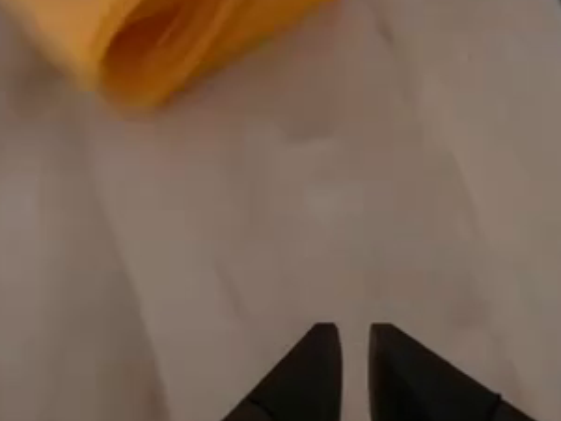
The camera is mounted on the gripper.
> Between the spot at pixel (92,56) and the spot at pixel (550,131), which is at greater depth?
The spot at pixel (550,131) is further away.
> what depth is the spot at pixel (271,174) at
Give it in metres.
The camera is 0.18 meters from the spot at pixel (271,174).
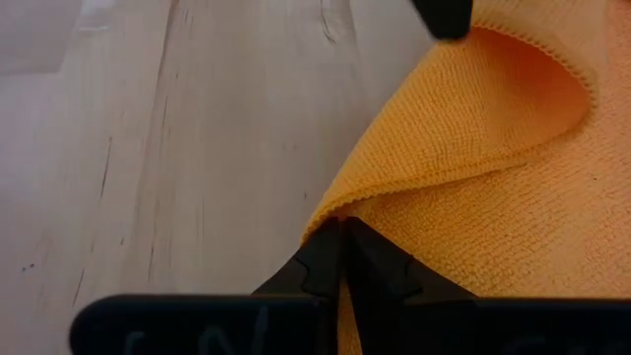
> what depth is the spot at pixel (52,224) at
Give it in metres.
The camera is 0.10 meters from the spot at pixel (52,224).
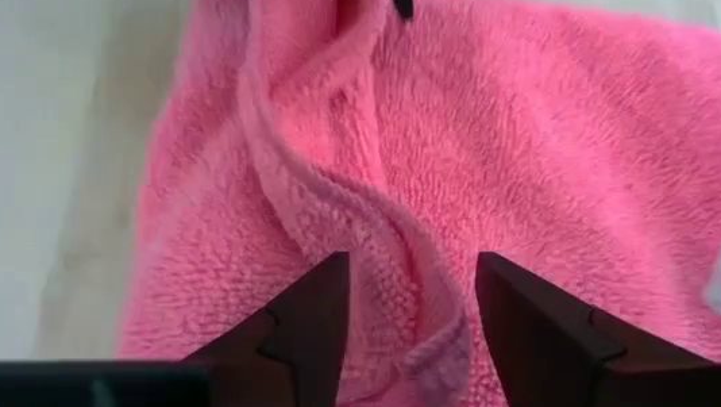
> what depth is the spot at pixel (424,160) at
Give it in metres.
The camera is 0.13 meters from the spot at pixel (424,160).
